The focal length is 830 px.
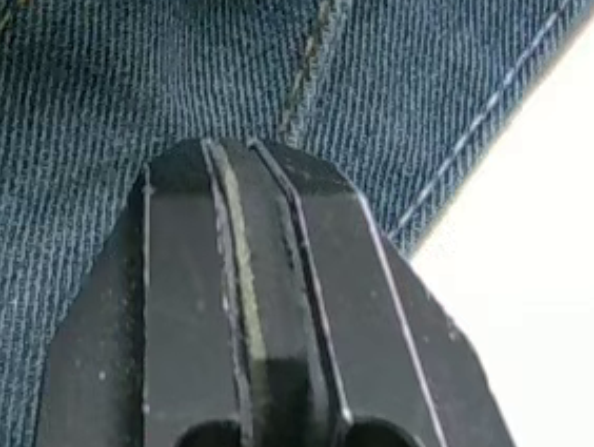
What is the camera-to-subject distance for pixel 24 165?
9.5 cm

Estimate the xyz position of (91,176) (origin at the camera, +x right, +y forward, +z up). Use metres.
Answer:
(-0.024, 0.096, 0.006)

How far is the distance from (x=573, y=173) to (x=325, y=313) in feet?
0.215

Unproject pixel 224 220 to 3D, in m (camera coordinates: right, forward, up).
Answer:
(-0.006, 0.071, 0.000)

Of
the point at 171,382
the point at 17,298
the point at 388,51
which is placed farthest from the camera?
the point at 388,51

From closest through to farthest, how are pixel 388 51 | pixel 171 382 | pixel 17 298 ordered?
pixel 171 382, pixel 17 298, pixel 388 51

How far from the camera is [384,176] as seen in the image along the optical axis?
10.5 cm

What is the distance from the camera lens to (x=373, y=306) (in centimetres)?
6.6

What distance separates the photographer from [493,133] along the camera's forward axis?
0.117 meters

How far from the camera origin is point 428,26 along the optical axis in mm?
114

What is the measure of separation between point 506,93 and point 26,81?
0.211 ft

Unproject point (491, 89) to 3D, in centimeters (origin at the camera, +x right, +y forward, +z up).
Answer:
(2.6, 11.6, 1.8)

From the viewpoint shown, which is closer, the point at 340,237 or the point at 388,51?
the point at 340,237

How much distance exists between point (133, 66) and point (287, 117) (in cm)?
2.0

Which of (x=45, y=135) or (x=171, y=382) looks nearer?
(x=171, y=382)

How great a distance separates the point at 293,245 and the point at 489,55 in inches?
2.34

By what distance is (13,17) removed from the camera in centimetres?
9.7

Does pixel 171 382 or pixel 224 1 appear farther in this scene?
pixel 224 1

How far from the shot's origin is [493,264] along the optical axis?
11.1cm

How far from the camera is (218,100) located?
0.102 meters

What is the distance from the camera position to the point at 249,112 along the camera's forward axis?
102 mm

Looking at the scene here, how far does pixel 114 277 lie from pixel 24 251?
0.029 metres

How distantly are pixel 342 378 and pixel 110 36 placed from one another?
5.9 centimetres
